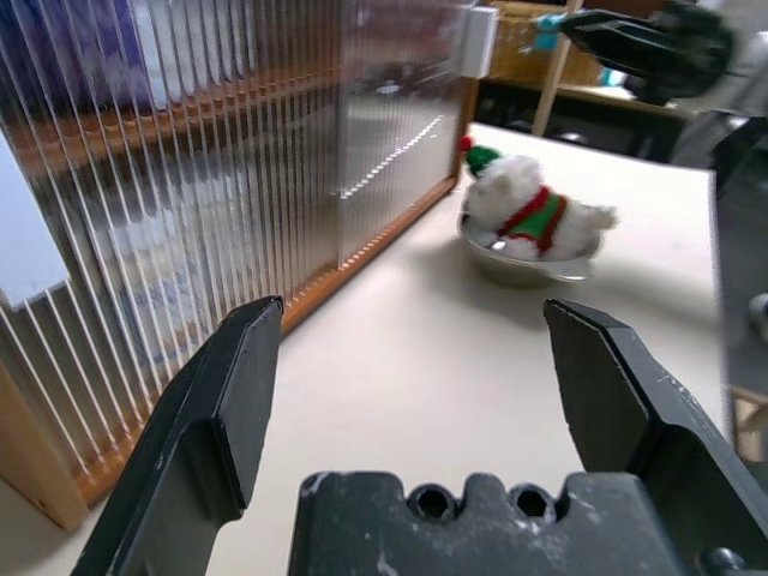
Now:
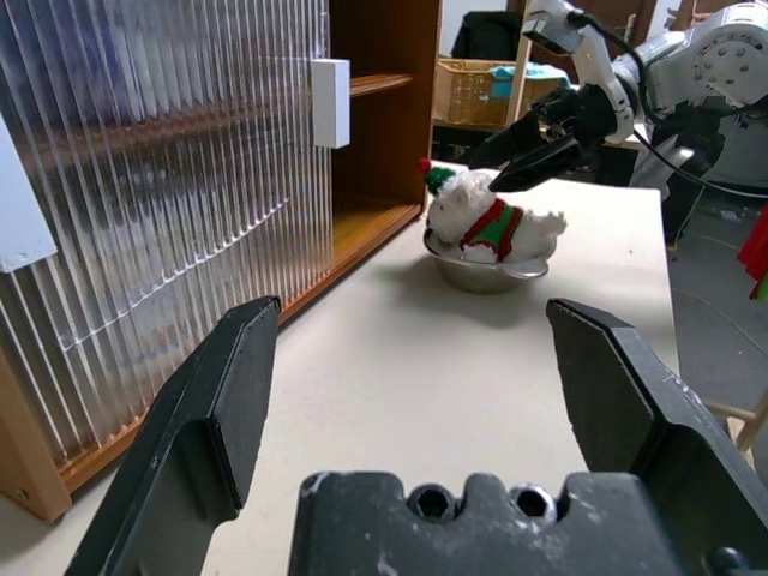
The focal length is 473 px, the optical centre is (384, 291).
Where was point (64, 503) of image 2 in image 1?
[81, 512]
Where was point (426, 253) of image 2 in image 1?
[459, 236]
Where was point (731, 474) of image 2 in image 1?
on the gripper
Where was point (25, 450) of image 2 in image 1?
[41, 462]
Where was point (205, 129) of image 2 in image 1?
[233, 110]
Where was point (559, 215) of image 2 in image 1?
[609, 210]
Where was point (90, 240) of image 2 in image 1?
[106, 239]
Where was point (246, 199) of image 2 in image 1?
[273, 182]
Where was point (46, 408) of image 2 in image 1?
[61, 416]
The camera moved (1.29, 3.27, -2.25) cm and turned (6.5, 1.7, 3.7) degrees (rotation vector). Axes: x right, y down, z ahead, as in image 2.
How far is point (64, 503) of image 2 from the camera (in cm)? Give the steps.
In image 1: (81, 512)
Lens distortion: small
Without the rotation = (81, 512) rotated by (-6.5, -1.7, -3.7) degrees = (58, 609)
Shift in y = 609 - 503 = 106 px
Pixels from centre = 609 - 291 = 318 px
Depth = (focal length * move down - pixels from centre * move ahead) / shift = (473 * 3.27 - 318 * (-2.25)) / 106 = (1546.71 - (-715.5)) / 106 = 2262.21 / 106 = 21.3 cm
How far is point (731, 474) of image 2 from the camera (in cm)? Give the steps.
In image 1: it moves with the camera, so can't triangulate
Estimated depth: about 6.1 cm
